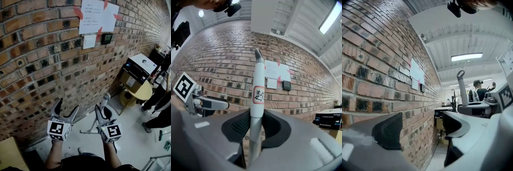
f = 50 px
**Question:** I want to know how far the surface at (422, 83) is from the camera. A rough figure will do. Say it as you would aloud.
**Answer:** sixty centimetres

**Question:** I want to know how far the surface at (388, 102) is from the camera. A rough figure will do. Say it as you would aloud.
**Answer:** nineteen centimetres

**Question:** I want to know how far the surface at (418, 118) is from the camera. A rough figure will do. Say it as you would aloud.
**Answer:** forty centimetres

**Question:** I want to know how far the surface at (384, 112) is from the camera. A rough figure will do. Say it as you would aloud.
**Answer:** sixteen centimetres

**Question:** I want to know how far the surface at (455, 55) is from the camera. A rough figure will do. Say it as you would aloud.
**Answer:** one hundred thirty-four centimetres

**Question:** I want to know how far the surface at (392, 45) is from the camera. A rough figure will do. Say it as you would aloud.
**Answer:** twenty-four centimetres

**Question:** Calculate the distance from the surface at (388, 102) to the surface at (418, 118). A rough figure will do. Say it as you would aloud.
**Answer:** thirty-two centimetres

